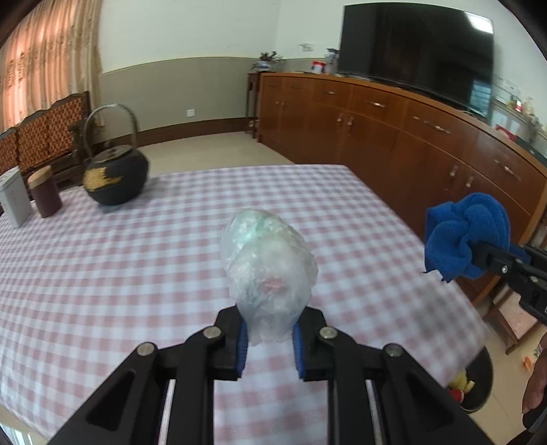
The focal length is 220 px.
the point at (416, 215) observed depth (centimeters) = 93
line length the point at (166, 67) to the point at (127, 156) (centimeters) = 224
estimated depth of the point at (316, 254) (centimeters) = 28
farther one between the point at (361, 335) and the point at (127, 156) = point at (127, 156)
